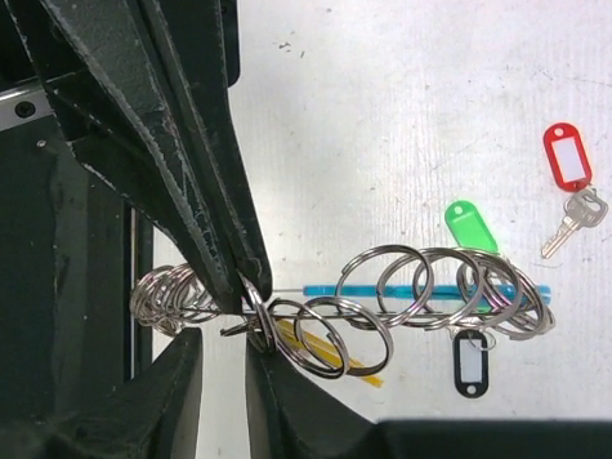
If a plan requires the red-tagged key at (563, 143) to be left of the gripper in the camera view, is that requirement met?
No
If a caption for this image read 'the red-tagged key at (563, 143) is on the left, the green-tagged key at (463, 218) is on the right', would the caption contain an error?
Yes
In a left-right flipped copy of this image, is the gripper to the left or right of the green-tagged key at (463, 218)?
Right
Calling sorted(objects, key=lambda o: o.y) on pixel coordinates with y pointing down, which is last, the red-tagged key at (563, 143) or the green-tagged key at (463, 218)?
The green-tagged key
